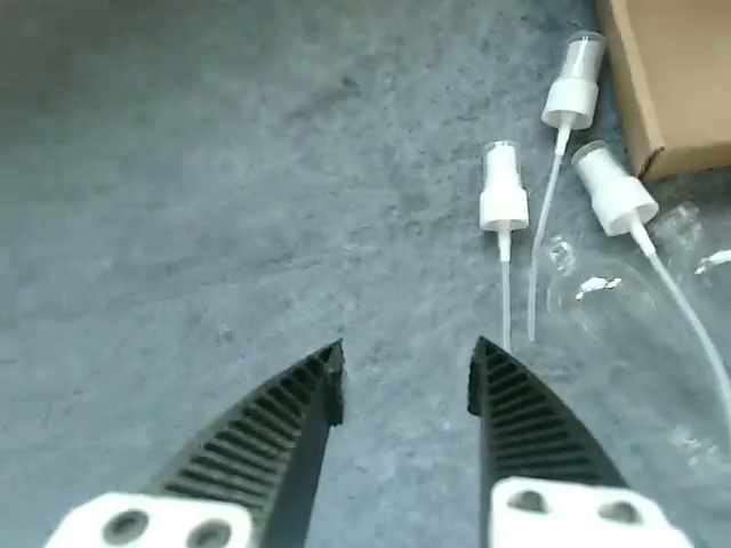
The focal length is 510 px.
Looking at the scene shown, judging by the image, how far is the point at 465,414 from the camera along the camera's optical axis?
0.830 feet

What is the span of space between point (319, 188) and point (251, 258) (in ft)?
0.180

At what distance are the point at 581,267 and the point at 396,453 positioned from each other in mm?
128

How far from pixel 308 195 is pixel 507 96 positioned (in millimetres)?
113

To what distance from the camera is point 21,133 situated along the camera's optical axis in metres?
0.345

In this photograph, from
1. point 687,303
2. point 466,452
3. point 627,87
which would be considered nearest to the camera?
point 627,87

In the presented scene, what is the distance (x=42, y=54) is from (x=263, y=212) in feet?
0.657

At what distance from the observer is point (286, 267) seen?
0.931 ft

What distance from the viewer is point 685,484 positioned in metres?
0.225

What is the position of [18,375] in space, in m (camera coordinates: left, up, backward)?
(0.226, -0.066, -0.337)

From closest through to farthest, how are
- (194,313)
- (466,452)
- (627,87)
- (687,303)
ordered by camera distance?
(627,87), (687,303), (466,452), (194,313)

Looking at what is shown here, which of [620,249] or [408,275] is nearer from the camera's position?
[620,249]

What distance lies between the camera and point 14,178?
0.345 metres

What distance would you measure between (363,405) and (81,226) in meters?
0.211

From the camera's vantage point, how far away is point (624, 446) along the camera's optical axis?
0.764ft

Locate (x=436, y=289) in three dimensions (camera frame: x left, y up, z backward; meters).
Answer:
(-0.036, -0.008, -0.259)

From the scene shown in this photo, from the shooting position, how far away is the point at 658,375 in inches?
9.03

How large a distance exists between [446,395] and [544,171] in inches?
4.66

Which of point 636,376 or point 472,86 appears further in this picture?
point 472,86

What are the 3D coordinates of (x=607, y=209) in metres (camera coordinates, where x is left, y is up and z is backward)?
(-0.103, 0.027, -0.220)

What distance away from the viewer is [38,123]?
1.119 feet

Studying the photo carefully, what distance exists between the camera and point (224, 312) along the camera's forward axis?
0.294 meters

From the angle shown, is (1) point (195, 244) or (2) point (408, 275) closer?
(2) point (408, 275)
